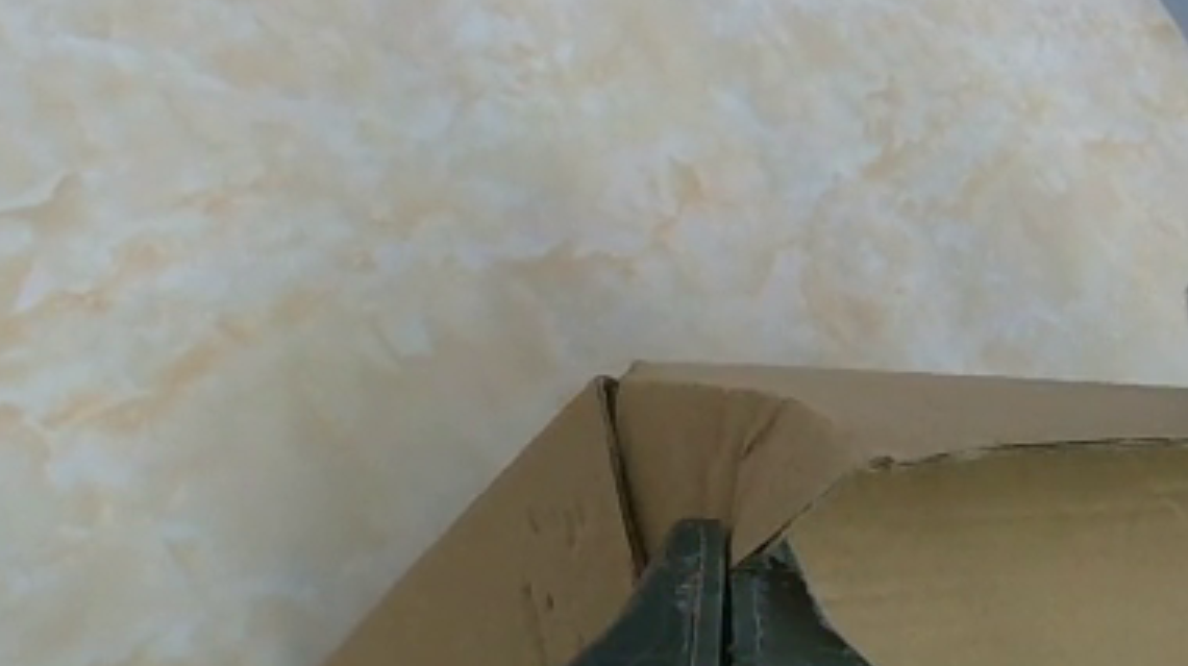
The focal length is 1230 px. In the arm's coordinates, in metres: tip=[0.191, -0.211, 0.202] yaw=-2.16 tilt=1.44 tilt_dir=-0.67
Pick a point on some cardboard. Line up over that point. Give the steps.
Cardboard: pixel (1114, 580)
Going straight down, the gripper lands at: (730, 553)
Error right in the picture ≈ 0.094 m
Error up in the picture ≈ 0.025 m (measured in the arm's xy plane; from this camera angle, the point appears below the landing spot)
Picture right, in the arm's axes = (cos(yaw), sin(yaw)) = (cos(-2.16), sin(-2.16)) = (-0.556, -0.831)
Picture up, in the arm's axes = (-sin(yaw), cos(yaw)) = (0.831, -0.556)
Move = error right × picture right + error up × picture up = 0.094 × (-0.556, -0.831) + 0.025 × (0.831, -0.556) = (-0.031, -0.092) m
Goal = tip + move = (0.191, -0.211) + (-0.031, -0.092) = (0.160, -0.303) m
Distance to move = √((-0.031)² + (-0.092)²) = 0.097 m
Already lined up (within 0.02 m)? 0.097 ≥ 0.02, so no
